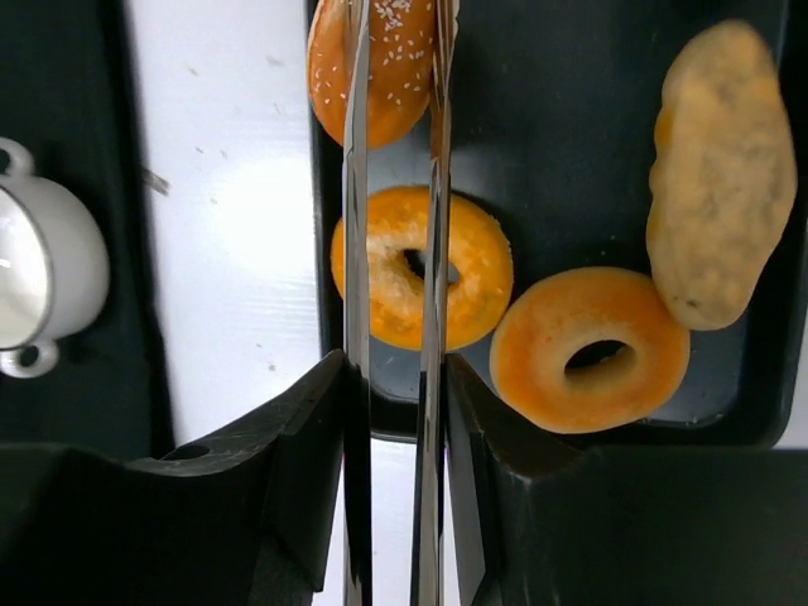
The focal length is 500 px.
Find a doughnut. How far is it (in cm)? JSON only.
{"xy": [578, 308], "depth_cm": 23.4}
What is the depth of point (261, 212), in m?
0.305
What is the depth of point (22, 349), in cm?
31.6
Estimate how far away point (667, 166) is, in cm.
20.9
